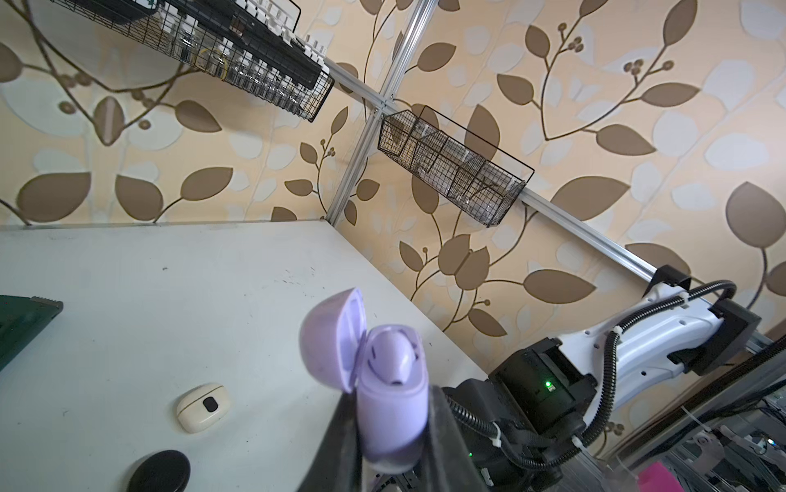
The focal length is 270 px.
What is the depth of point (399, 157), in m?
0.79
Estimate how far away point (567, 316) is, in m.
0.68
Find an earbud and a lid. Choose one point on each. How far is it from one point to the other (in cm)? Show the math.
Earbud: at (391, 352), depth ≈ 7.6 cm
Lid: at (334, 323), depth ≈ 7.7 cm
Difference across the image ≈ 1.8 cm
Depth difference = 7.7 - 7.6 = 0.1 cm
Total distance = √(difference across the image² + depth difference²) = √(1.8² + 0.1²) = 1.8 cm
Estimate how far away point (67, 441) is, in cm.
27.2
